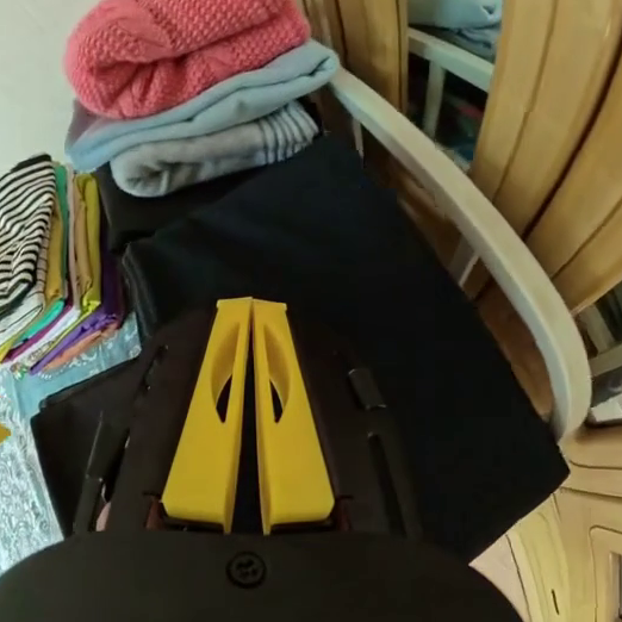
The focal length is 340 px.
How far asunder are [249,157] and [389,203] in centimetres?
19.2

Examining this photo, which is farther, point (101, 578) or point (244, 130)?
point (244, 130)

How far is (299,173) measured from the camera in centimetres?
25.7

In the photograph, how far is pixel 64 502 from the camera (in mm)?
315

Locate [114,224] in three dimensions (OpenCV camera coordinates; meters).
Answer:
(-0.219, -0.100, 0.330)

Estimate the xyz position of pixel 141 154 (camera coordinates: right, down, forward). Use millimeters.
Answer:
(-175, -169, 304)

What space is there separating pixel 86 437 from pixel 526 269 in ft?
1.72

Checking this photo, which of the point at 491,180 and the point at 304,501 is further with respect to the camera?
the point at 491,180

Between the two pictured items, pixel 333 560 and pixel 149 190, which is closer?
pixel 333 560

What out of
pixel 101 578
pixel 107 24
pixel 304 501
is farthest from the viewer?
pixel 107 24

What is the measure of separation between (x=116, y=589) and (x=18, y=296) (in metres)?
0.51

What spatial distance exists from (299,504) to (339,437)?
0.02 metres

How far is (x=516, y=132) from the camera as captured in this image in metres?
0.26

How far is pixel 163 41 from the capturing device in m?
0.22

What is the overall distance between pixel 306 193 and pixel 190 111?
0.556ft

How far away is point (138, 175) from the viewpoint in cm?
31.8

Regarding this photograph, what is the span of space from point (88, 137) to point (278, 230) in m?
0.24

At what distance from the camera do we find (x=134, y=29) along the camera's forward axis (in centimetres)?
20.2

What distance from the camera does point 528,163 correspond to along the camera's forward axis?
273 millimetres

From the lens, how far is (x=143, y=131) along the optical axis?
0.29m

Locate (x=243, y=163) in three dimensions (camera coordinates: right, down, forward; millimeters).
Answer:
(-74, -172, 363)

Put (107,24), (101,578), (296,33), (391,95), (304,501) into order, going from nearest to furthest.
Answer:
(101,578)
(304,501)
(107,24)
(296,33)
(391,95)

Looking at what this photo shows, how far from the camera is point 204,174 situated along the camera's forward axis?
1.168ft
